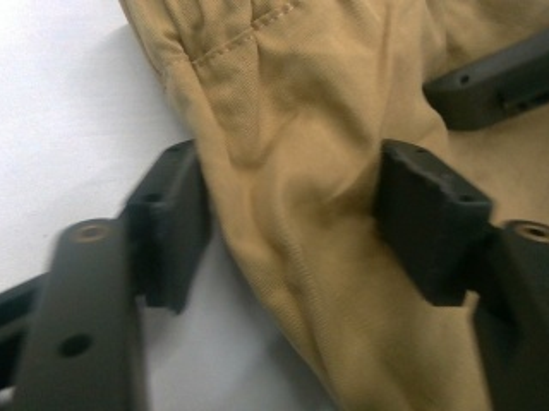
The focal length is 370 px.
What's the camera depth reading for the surface at x=383, y=149?
Answer:
About 96 mm.
What's the straight distance from the surface at x=448, y=232 over to the surface at x=343, y=351?
Answer:
About 35 mm.
Please report how much more distance separates the camera from the surface at x=72, y=71 than from the surface at x=448, y=232.
Answer:
About 39 mm.
Estimate how far from the lens the surface at x=222, y=112 is.
Answer:
About 90 mm.
Any idea how far the surface at x=513, y=278 is from the surface at x=72, y=71?
Answer:
About 126 mm.
Find the depth of the surface at x=343, y=351.
Answer:
About 83 mm.
